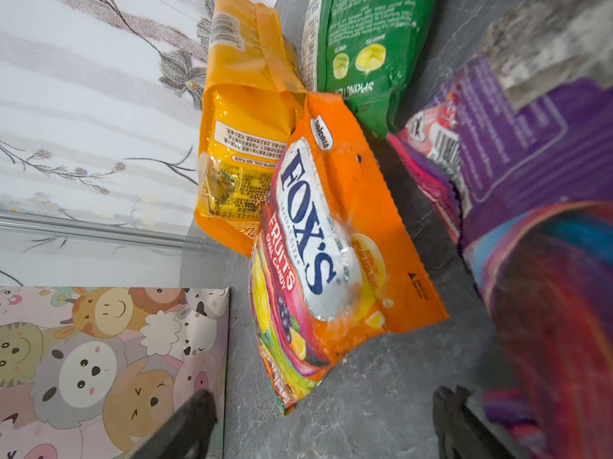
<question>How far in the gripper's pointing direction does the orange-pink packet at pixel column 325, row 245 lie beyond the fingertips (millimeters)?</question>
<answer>about 36 mm</answer>
